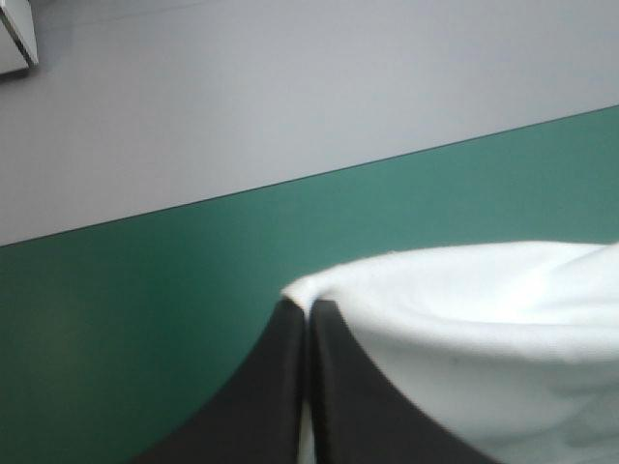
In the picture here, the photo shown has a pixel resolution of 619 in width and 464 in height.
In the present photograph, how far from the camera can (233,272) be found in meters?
0.512

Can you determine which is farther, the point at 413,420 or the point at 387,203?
the point at 387,203

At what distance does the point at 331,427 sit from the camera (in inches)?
2.65

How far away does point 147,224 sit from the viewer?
1.781 ft

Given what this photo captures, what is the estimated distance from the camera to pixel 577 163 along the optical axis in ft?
1.900

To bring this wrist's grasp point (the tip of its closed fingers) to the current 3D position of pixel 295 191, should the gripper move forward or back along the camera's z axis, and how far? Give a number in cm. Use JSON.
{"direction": "forward", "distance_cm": 44.4}

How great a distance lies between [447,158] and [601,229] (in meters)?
0.183

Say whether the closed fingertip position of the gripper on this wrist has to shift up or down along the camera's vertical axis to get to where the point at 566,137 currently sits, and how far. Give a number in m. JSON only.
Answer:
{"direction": "up", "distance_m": 0.119}

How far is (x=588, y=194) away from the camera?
557mm

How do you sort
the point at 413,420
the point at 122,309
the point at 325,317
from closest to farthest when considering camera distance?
the point at 413,420
the point at 325,317
the point at 122,309

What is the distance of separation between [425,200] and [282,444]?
514 mm

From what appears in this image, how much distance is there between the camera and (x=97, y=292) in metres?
0.500

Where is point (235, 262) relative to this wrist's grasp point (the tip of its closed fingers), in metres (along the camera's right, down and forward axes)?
(-0.078, 0.027, 0.397)

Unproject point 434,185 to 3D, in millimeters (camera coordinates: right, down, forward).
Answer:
(153, -27, 567)

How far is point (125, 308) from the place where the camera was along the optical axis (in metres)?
0.491

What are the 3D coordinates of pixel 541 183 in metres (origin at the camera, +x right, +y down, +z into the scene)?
(0.276, -0.030, 0.566)

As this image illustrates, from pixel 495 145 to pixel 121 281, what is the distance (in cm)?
46.5

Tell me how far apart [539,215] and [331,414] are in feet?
1.770

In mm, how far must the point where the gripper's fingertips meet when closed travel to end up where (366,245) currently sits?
411

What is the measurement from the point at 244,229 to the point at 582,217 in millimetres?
380

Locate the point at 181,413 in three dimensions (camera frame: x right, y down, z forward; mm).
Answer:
(-113, 186, 437)

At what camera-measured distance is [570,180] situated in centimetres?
56.8

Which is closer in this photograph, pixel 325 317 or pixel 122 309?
pixel 325 317

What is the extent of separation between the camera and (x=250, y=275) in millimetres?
509

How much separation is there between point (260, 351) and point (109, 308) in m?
0.450

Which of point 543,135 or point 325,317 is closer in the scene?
point 325,317

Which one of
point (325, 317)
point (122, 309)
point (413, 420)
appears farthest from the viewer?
point (122, 309)
